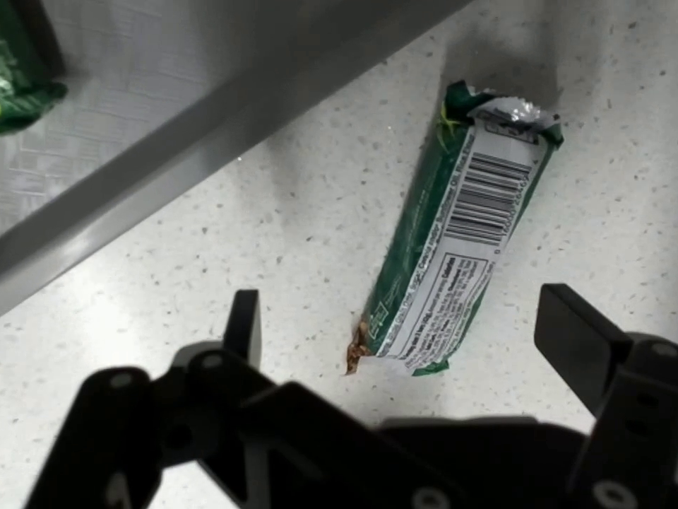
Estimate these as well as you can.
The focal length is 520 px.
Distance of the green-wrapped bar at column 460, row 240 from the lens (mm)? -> 190 millimetres
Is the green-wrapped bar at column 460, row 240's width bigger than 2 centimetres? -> Yes
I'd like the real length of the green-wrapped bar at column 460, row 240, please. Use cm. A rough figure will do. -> 11 centimetres
